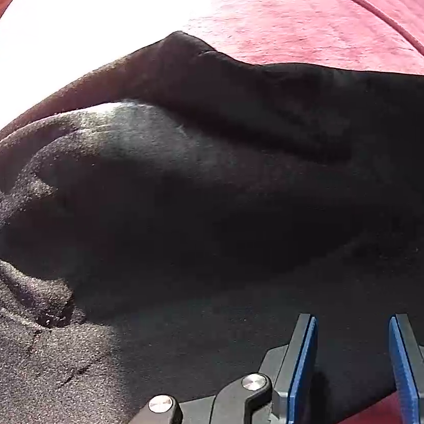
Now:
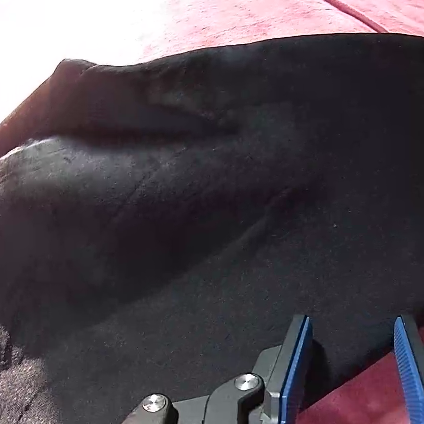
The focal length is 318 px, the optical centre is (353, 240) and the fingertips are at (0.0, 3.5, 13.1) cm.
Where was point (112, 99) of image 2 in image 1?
[227, 90]
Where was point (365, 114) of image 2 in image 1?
out of view
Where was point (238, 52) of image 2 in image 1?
[345, 77]
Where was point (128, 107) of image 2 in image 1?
[243, 103]
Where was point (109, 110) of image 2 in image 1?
[222, 99]
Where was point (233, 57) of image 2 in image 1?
[342, 82]
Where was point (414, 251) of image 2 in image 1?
out of view
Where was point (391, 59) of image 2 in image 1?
out of view
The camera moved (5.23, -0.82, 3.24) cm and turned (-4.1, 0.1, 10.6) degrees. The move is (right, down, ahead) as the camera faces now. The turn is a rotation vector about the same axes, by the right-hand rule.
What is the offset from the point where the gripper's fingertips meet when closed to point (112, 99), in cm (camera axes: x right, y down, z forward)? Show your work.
Same point in image 1: (227, 90)
Lens distortion: too large to triangulate
Depth by eye ≈ 14.4 cm
Right of the camera ≈ -15.3 cm
Down from the camera ≈ -9.0 cm
Offset = (right, down, depth) − fingertips = (-15.3, -9.0, 14.4) − (0.0, 3.5, 13.1) = (-15.3, -12.5, 1.3) cm
Between the fingers? no
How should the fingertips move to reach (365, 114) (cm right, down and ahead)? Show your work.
Same point in image 1: out of view, so can't triangulate
Depth by eye ≈ 20.3 cm
Right of the camera ≈ 0.8 cm
Down from the camera ≈ -8.5 cm
Offset = (right, down, depth) − fingertips = (0.8, -8.5, 20.3) − (0.0, 3.5, 13.1) = (0.8, -12.0, 7.2) cm
Between the fingers? no
